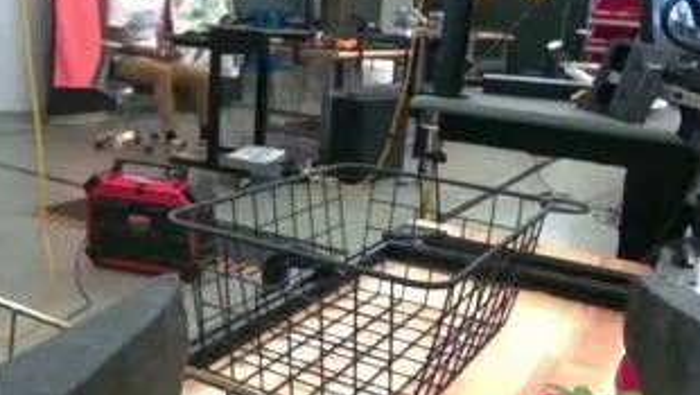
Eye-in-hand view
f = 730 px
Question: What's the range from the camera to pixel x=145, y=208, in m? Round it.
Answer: Around 2.9 metres.

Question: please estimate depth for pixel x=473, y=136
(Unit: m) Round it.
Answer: Somewhere near 1.2 metres.

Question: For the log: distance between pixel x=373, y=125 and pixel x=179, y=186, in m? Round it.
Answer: I get 1.5 metres.

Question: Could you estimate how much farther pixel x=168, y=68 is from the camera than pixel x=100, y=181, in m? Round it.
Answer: Approximately 1.4 metres.

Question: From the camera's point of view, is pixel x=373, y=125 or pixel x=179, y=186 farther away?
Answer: pixel x=373, y=125

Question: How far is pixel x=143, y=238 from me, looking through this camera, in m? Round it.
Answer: Close to 3.0 metres.

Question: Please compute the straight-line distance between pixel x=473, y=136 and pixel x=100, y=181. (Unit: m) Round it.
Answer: ~2.2 metres

